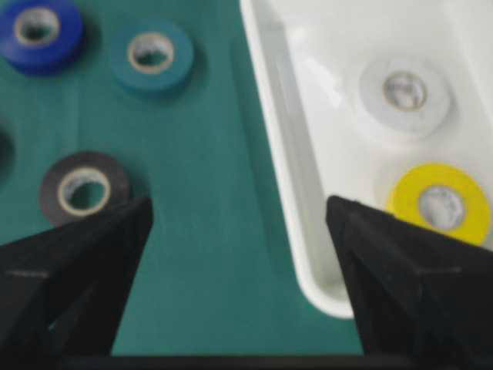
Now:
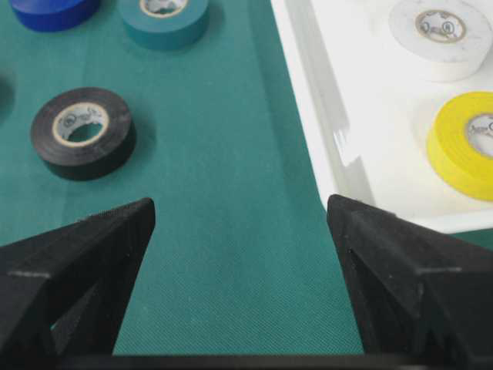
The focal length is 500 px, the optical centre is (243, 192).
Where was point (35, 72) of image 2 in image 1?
[30, 124]
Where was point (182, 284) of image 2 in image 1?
[183, 341]
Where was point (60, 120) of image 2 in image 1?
[65, 187]
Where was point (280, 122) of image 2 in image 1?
[261, 183]
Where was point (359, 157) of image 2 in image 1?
hidden
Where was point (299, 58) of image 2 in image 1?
[281, 137]
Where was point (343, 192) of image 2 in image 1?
[315, 256]
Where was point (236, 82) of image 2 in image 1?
[221, 138]
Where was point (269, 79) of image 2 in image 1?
[251, 135]
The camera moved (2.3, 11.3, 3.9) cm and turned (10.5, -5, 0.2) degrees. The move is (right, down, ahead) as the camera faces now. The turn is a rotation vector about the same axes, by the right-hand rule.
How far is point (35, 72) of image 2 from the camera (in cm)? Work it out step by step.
Same point in image 1: (30, 124)
Lens distortion: small
Without the rotation = (30, 124) rotated by (-10.5, 5, -0.2) degrees = (81, 217)
Shift in y = 217 − 72 = 145 px
Pixels from centre = 217 − 192 = 25 px
Depth = (focal length × move down − pixels from centre × move ahead) ÷ shift = (500 × 11.3 − 25 × 3.9) ÷ 145 = (5650 − 97.5) ÷ 145 = 5552.5 ÷ 145 = 38.3 cm
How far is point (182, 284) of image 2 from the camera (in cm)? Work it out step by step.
Same point in image 1: (183, 341)
Lens distortion: small
Without the rotation = (183, 341) rotated by (-10.5, 5, -0.2) degrees = (225, 447)
Shift in y = 447 − 284 = 163 px
Pixels from centre = 447 − 192 = 255 px
Depth = (focal length × move down − pixels from centre × move ahead) ÷ shift = (500 × 11.3 − 255 × 3.9) ÷ 163 = (5650 − 994.5) ÷ 163 = 4655.5 ÷ 163 = 28.6 cm
